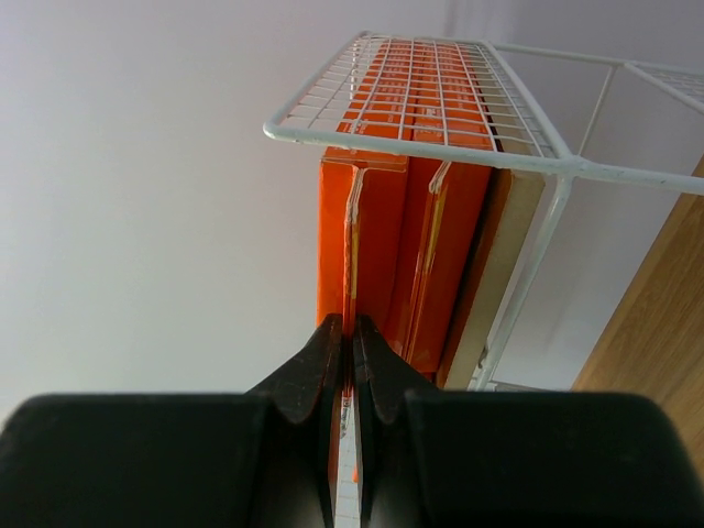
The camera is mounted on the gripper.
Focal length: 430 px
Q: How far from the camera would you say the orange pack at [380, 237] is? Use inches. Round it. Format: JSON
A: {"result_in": 5}
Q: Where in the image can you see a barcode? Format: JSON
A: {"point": null}
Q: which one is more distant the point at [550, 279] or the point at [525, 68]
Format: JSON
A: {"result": "point at [550, 279]"}
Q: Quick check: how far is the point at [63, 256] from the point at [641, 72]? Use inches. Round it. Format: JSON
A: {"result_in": 20}
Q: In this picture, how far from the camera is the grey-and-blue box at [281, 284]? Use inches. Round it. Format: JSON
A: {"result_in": null}
